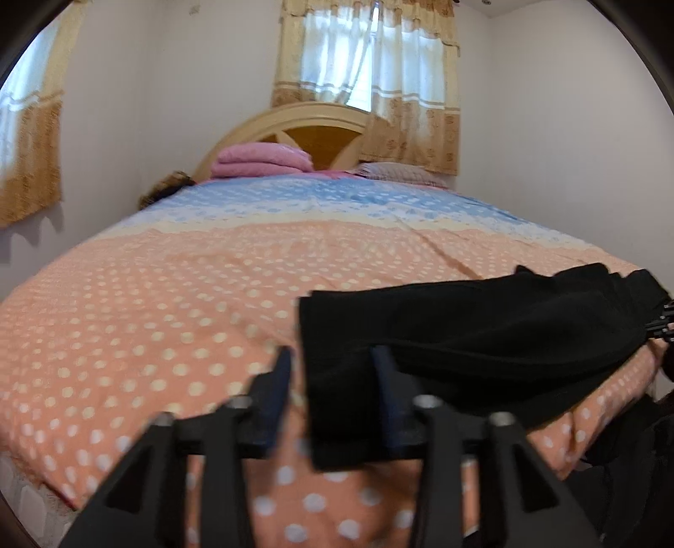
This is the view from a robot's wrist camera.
At what distance from the camera does the surface at (x=209, y=396) appear? Report lengths in centimetres. Just the number. 12.5
Who's closer to the camera, the surface at (x=504, y=112) or the bed seen at (x=169, y=321)? bed seen at (x=169, y=321)
How much extra depth does the surface at (x=318, y=151) have over the surface at (x=378, y=200)? Report lengths in centimetres. Just the number. 98.1
From the camera's point of view, which is nearer: the surface at (x=262, y=110) or the surface at (x=343, y=251)? surface at (x=343, y=251)
Camera-to-surface at (x=460, y=178) range? Report lengths in centimetres. Just the number. 187.7
